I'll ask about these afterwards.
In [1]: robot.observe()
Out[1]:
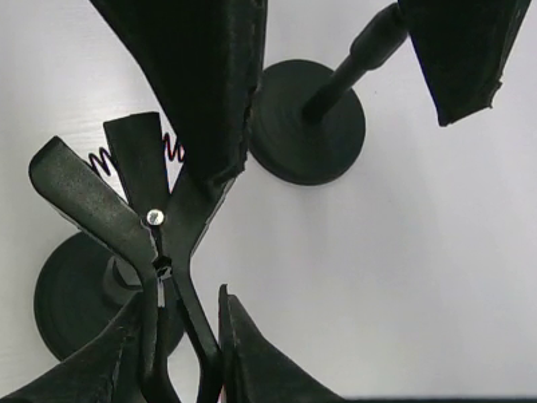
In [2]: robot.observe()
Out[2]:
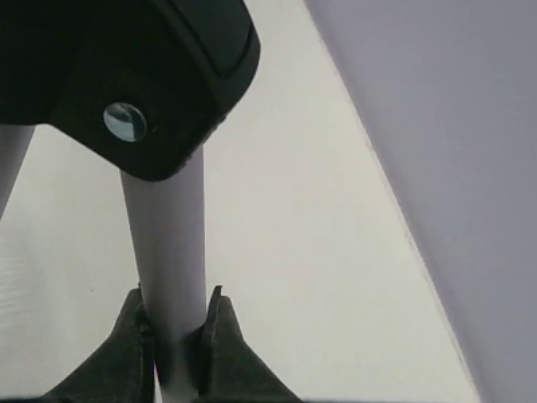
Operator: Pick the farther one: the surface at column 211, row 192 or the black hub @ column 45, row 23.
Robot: the surface at column 211, row 192
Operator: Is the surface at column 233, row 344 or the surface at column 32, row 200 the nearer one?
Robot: the surface at column 233, row 344
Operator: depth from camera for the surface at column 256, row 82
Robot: around 519 millimetres
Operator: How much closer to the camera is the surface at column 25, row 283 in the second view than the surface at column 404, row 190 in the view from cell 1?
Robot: 160 millimetres
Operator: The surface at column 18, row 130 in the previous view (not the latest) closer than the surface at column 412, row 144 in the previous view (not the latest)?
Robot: yes
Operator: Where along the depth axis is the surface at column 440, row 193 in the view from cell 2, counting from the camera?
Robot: around 498 millimetres
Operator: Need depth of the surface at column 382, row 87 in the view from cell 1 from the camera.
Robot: around 499 millimetres
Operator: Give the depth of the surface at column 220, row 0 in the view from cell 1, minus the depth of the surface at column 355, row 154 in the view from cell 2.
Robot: -452 millimetres
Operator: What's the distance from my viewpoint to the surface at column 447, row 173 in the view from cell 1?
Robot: around 498 millimetres
